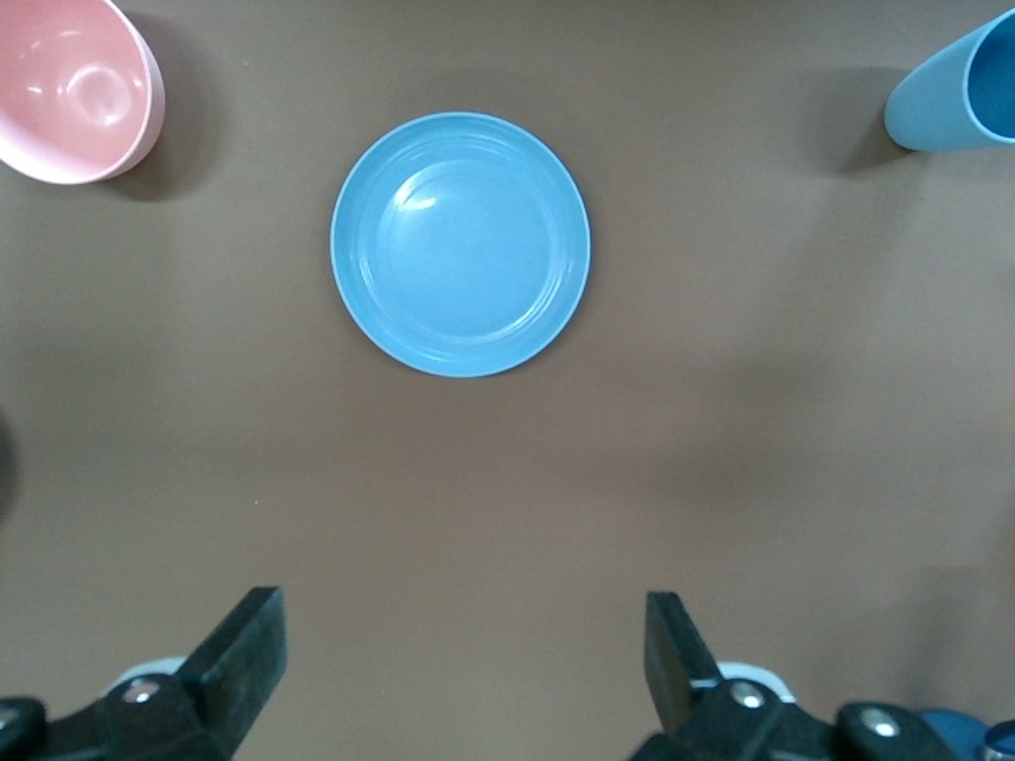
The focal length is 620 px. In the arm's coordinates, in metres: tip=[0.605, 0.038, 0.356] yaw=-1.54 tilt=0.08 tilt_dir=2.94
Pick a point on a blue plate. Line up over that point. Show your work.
Blue plate: at (460, 225)
Where the gripper would land: (501, 373)
Gap right in the picture ~ -0.030 m
Gap up in the picture ~ 0.120 m
Picture right, in the arm's axes = (cos(yaw), sin(yaw)) = (cos(-1.54), sin(-1.54)) = (0.031, -1.000)
Picture up, in the arm's axes = (-sin(yaw), cos(yaw)) = (1.000, 0.031)
Move = gap right * picture right + gap up * picture up = -0.030 * (0.031, -1.000) + 0.120 * (1.000, 0.031) = (0.119, 0.034) m
New position = tip + move = (0.605, 0.038) + (0.119, 0.034) = (0.724, 0.072) m
Distance to move = sqrt(0.119**2 + 0.034**2) = 0.124 m
Lined up before moving (within 0.02 m)? 0.124 >= 0.02, so no
